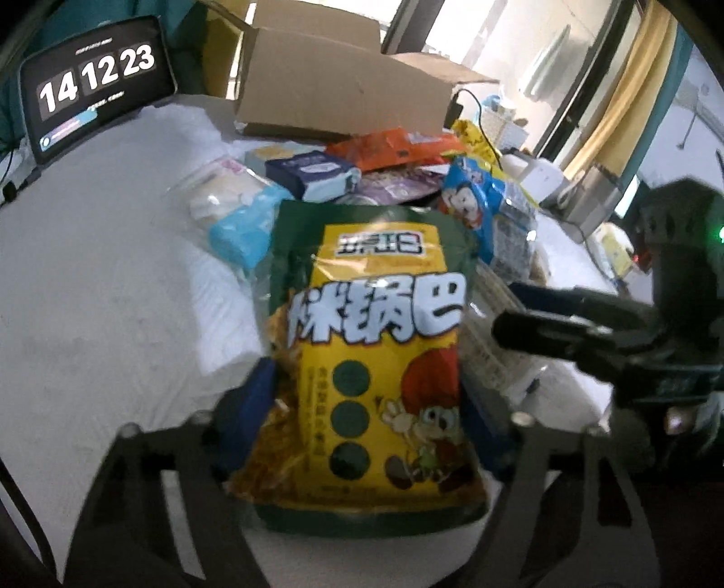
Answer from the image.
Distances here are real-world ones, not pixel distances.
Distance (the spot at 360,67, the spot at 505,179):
198 mm
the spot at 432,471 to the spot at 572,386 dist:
197 mm
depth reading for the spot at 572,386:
182 mm
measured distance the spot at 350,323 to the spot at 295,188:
111 mm
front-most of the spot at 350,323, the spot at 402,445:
the spot at 402,445
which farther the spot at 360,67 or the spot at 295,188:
the spot at 360,67
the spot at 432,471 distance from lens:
77 mm
